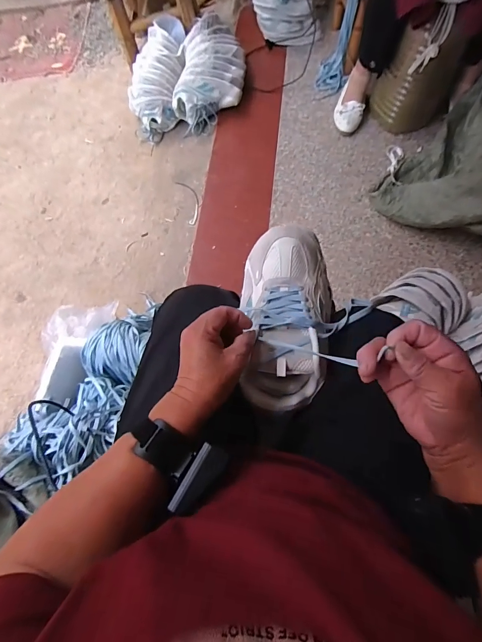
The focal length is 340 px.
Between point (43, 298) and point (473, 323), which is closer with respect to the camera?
point (473, 323)

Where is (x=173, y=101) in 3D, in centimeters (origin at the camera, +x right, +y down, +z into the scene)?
(-21.9, -71.4, 112.0)

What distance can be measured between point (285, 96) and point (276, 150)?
246 mm

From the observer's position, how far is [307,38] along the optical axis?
4.152 feet

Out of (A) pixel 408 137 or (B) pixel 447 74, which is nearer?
(B) pixel 447 74

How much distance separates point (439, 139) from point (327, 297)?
94.2cm

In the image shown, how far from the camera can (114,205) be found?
1.123 m

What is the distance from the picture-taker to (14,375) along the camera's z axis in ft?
3.170

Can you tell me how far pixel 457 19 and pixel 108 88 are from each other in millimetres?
1162

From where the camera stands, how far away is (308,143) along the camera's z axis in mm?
1133

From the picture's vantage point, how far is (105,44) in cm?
147.1

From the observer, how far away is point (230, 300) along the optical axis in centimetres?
50.4

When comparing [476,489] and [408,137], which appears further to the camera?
[408,137]

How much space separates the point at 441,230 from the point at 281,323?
0.841m

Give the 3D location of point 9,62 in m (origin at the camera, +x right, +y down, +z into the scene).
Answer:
(-0.977, -1.092, 1.456)

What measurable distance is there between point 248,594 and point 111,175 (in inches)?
49.50

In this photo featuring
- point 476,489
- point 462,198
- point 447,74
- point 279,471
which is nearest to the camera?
point 476,489

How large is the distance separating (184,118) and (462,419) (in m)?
1.222

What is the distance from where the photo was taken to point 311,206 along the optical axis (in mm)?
1051

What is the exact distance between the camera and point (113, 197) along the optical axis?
3.738 feet

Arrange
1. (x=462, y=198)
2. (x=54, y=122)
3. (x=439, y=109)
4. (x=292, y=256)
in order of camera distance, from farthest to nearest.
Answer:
1. (x=54, y=122)
2. (x=439, y=109)
3. (x=462, y=198)
4. (x=292, y=256)

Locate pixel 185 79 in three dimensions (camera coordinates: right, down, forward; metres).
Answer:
(-0.176, -0.764, 1.091)

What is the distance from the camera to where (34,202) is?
3.817 ft
